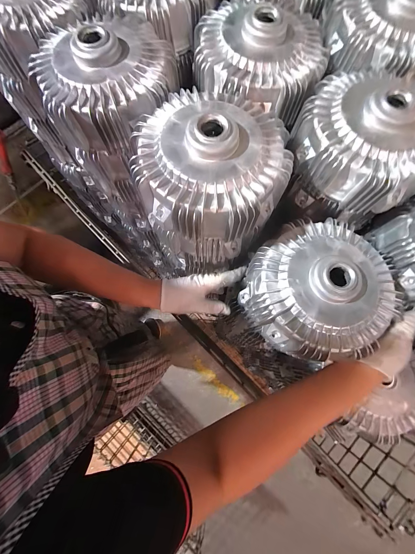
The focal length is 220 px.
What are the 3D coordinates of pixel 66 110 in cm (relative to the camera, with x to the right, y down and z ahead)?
(-18.0, -21.3, 28.6)

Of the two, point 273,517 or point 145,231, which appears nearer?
point 145,231

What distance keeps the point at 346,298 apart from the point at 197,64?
37.6cm

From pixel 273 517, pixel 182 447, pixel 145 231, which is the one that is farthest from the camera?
pixel 273 517

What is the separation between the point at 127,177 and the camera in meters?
0.39

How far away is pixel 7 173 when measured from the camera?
2.053 ft

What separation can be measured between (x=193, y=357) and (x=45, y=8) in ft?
4.13

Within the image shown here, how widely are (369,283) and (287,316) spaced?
0.11 metres

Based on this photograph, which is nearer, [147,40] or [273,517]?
[147,40]

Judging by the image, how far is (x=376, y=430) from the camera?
0.36 metres

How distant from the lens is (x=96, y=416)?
27.6 cm

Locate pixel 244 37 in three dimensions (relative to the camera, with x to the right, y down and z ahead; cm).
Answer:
(5.1, -32.6, 30.6)

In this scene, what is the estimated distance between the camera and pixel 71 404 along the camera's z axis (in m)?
0.23

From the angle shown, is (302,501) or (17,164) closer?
(17,164)

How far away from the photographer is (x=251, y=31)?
11.83 inches

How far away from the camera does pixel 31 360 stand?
211 mm

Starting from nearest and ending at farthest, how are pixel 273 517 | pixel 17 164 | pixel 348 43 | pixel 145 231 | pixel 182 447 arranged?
pixel 182 447 < pixel 348 43 < pixel 145 231 < pixel 17 164 < pixel 273 517

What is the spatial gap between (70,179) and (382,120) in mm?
645

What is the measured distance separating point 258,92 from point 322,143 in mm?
117

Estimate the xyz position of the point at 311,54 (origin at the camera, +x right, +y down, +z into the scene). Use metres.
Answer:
(0.144, -0.309, 0.310)

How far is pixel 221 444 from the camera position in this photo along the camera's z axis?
29.1cm

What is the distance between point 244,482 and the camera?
0.27m

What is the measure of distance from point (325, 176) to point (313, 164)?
2.3cm
